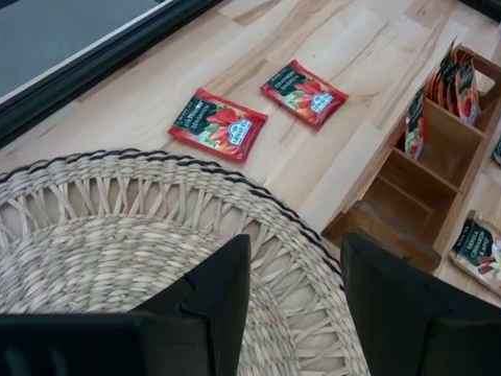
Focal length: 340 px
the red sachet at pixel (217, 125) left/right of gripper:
Left.
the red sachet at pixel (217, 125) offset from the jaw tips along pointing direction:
0.221m.
